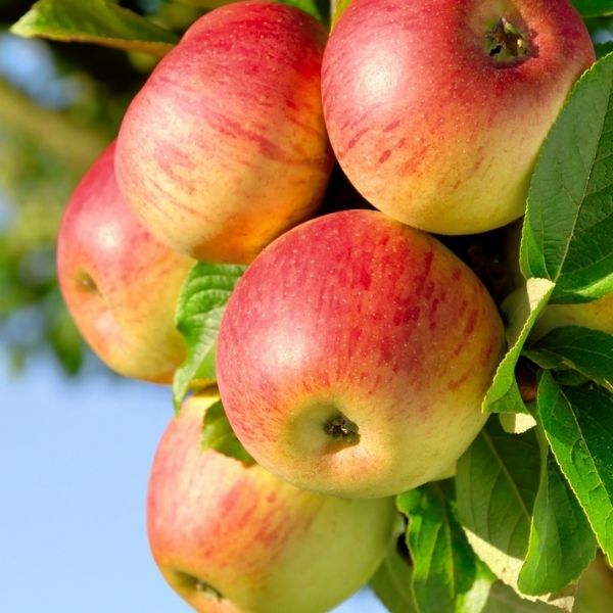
The apple located at (358, 356) width? (Unit: inches) A rough figure will do.
=> About 3 inches
depth from camera for the apple located at (358, 356)
(Unit: inches) A rough figure will do.
=> About 19 inches
What is the true 3D distance from the apple located at (358, 356) to the green leaf located at (555, 534)? (Unit: inches) A rough figure will do.
=> About 3 inches
Who's farther from the camera here, the apple calyx located at (198, 585) or the green leaf located at (555, 534)?
=> The apple calyx
